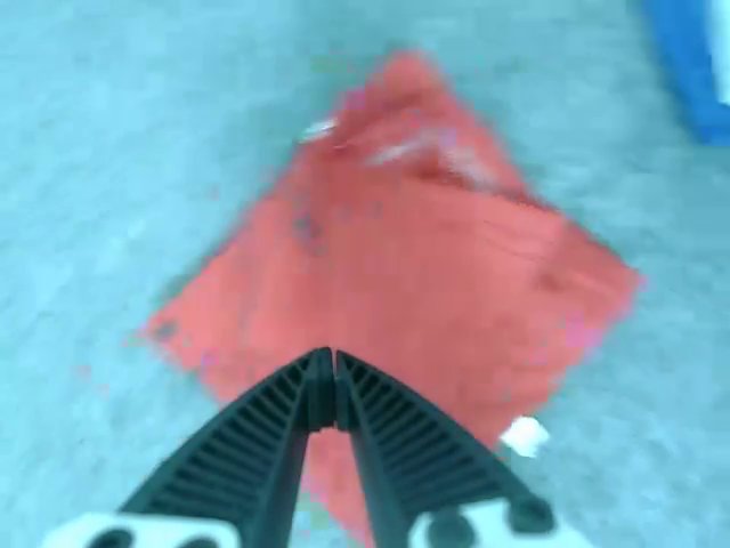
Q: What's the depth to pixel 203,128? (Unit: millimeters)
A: 207 mm.
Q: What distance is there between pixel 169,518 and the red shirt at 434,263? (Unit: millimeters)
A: 158 mm.
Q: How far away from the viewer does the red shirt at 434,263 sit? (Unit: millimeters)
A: 217 mm.
